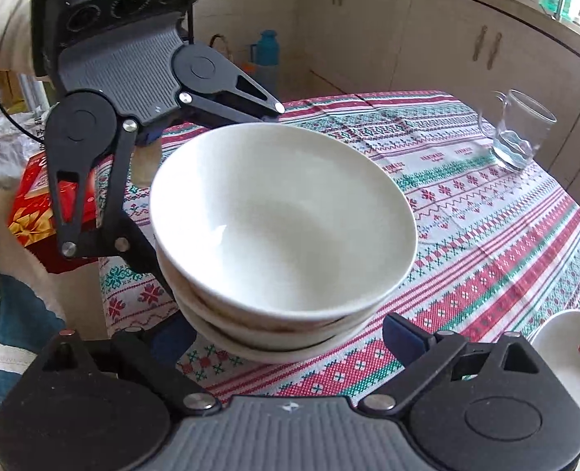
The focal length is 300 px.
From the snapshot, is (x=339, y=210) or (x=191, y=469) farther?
(x=339, y=210)

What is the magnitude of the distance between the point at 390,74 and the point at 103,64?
4.251 ft

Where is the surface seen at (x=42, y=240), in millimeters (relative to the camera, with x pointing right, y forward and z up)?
(-358, 335, -4)

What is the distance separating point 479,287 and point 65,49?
12.24 inches

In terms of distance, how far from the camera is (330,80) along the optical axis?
1.500 metres

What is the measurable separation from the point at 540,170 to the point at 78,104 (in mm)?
549

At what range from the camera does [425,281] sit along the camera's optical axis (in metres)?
0.205

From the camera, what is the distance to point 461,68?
829mm

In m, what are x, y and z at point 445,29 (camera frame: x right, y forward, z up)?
(0.554, 0.799, 0.743)

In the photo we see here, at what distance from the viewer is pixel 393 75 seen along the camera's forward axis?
44.29 inches

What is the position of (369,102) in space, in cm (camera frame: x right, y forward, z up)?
(11.3, 39.5, 19.0)

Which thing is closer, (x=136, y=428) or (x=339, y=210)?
(x=136, y=428)

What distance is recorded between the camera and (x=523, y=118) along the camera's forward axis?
0.940 ft

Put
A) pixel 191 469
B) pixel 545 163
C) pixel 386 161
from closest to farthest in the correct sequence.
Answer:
pixel 191 469
pixel 386 161
pixel 545 163

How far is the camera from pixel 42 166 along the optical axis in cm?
48.2

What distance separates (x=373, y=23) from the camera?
1072mm

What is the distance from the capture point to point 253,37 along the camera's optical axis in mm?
1456

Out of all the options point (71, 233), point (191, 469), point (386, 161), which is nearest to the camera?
point (191, 469)

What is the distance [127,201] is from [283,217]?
6.11 inches

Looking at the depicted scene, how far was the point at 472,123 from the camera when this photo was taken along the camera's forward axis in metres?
0.411

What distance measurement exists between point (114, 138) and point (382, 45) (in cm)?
133.2

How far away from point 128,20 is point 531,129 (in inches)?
16.94

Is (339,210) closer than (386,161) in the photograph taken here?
Yes
